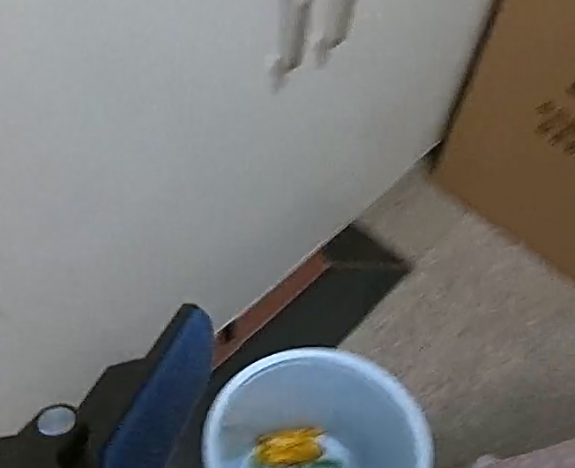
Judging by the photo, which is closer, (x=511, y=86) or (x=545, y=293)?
(x=511, y=86)

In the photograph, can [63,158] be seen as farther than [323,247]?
No

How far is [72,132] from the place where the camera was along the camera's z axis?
0.38 m

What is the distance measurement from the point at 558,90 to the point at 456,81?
0.20 metres

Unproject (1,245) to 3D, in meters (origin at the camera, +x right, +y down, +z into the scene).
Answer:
(-0.231, 0.016, 0.393)

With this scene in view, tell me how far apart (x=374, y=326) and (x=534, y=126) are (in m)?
0.48

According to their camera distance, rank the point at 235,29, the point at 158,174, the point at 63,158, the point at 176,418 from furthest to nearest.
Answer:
the point at 158,174 > the point at 235,29 > the point at 63,158 > the point at 176,418

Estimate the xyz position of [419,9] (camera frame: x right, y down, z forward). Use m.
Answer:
(0.171, -0.301, 0.671)

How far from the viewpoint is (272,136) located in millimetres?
614

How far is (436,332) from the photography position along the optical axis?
963 millimetres

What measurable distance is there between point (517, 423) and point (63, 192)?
809 millimetres

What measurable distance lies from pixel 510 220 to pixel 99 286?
2.863ft

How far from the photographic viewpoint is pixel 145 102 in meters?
0.42

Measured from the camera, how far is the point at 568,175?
3.043 ft

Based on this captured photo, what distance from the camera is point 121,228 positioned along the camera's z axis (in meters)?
0.50

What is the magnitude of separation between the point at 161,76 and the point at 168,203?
0.509 feet

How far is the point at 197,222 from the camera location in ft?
1.99

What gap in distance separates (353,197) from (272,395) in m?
0.39

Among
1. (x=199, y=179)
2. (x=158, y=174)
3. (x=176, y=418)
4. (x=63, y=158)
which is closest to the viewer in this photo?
(x=176, y=418)

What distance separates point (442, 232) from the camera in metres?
1.11

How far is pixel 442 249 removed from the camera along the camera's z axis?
1083 millimetres

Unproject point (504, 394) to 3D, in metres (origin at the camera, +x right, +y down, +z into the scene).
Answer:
(0.373, 0.297, 0.891)

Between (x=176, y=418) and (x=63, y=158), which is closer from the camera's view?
(x=176, y=418)
